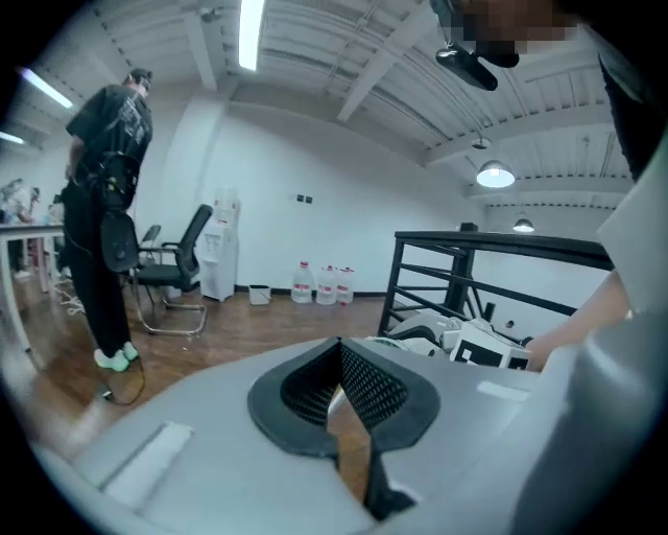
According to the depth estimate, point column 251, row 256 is 1.57 m from the camera.
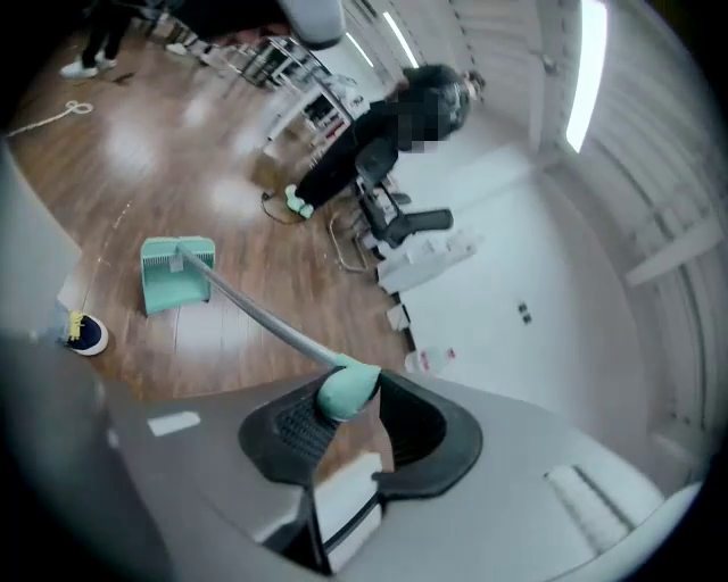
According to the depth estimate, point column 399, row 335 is 1.58 m from the camera.
